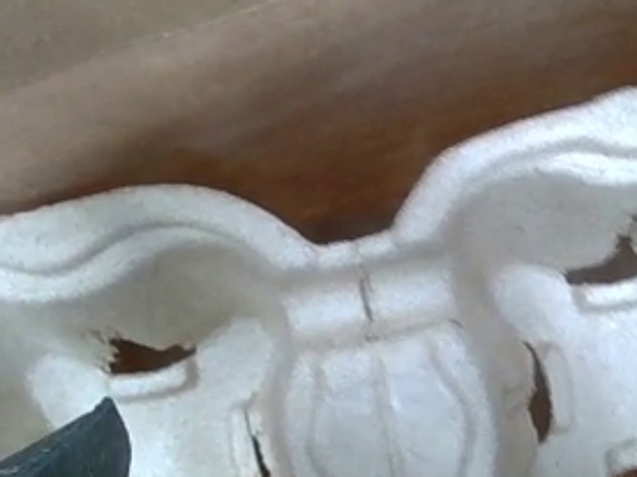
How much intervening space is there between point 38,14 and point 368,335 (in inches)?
2.95

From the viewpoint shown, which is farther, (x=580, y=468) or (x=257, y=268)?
(x=580, y=468)

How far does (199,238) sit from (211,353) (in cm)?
4.1

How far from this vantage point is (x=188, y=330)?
197mm

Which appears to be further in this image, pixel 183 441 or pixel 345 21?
pixel 183 441

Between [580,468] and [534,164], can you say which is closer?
[534,164]

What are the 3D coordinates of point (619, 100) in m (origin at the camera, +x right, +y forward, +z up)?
(0.054, 0.160, 0.025)

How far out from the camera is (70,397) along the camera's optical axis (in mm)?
205

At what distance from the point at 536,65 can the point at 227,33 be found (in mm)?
64

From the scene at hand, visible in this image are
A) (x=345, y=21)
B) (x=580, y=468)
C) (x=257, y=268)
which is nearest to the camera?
(x=345, y=21)

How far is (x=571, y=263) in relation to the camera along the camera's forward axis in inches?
7.55

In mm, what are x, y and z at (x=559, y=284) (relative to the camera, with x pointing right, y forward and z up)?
(53, 195, -10)

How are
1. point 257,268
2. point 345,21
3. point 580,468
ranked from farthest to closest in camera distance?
point 580,468 → point 257,268 → point 345,21

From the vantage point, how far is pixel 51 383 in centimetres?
20.2

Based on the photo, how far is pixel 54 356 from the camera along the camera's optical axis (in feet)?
0.647

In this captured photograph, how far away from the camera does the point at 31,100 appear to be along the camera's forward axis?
15.0cm

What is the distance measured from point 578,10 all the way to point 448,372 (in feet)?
0.225

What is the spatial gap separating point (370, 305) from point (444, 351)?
1.6 cm

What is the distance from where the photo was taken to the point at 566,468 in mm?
191

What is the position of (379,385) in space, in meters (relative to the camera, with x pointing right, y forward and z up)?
(0.011, 0.160, -0.026)

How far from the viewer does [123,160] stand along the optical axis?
0.173 meters

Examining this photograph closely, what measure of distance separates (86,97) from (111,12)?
21 millimetres

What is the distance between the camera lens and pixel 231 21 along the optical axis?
14.3 centimetres
